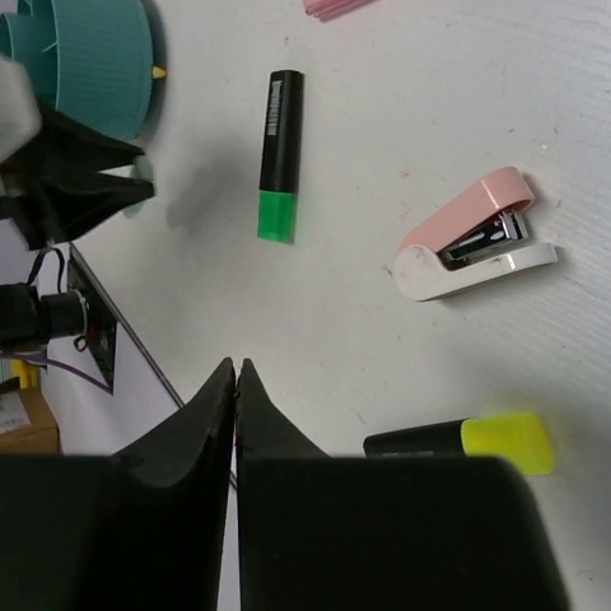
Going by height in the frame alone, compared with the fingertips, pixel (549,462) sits lower.
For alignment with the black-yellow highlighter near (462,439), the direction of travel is right.
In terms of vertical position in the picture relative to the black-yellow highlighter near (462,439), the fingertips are further up.
